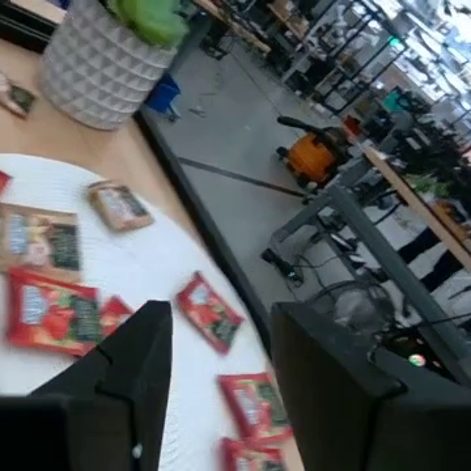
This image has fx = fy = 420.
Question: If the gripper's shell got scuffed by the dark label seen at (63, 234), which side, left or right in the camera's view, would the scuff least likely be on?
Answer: right

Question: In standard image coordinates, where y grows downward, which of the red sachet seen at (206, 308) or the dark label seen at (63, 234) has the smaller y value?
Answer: the dark label

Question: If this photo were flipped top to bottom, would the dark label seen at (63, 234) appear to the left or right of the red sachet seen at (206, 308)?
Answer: left

